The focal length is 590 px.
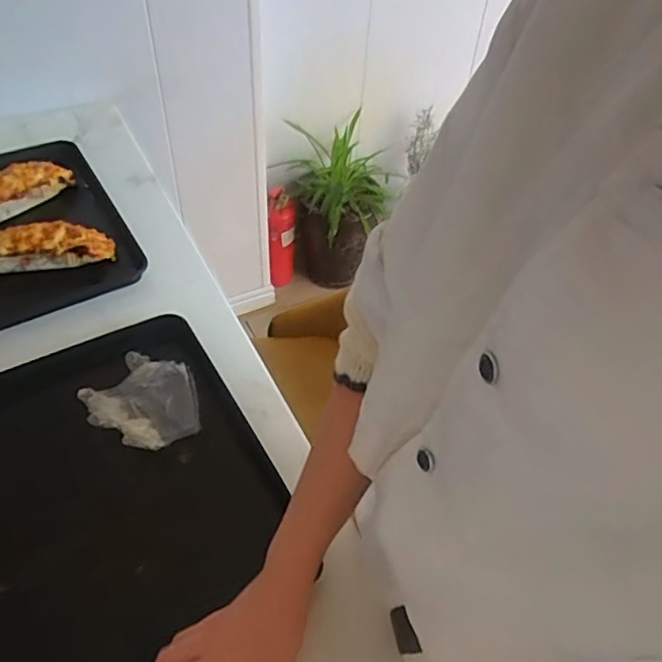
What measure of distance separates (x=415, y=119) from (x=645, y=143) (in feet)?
5.431

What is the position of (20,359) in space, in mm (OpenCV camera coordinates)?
(-385, 36, 732)

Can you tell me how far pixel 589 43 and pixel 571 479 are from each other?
0.167m

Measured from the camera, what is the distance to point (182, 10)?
1.046 m

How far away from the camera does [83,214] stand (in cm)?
98.4

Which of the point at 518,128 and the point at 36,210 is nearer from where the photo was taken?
the point at 518,128

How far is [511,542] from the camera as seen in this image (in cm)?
26.9

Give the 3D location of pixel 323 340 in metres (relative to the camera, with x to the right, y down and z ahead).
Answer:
(-0.015, 0.020, 1.192)

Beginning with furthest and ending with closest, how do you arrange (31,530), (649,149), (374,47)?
(374,47) > (31,530) > (649,149)

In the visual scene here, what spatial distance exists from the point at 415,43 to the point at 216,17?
2.338 feet

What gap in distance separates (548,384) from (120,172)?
116.0cm

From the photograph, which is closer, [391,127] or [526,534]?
[526,534]

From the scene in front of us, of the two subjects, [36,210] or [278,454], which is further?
[36,210]

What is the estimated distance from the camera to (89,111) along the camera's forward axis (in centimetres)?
121.7

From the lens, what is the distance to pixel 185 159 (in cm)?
133.1

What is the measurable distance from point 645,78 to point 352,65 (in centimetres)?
157.1

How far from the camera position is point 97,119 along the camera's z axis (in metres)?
1.226

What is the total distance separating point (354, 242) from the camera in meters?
1.762

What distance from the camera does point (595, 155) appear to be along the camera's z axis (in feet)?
0.714

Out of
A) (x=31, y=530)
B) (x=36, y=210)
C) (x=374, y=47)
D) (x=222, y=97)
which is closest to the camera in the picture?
(x=31, y=530)

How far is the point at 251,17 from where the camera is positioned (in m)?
1.200

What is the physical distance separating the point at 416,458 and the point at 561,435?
12.5 cm

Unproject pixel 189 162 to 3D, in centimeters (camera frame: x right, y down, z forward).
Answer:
(-32.2, -38.3, 134.2)
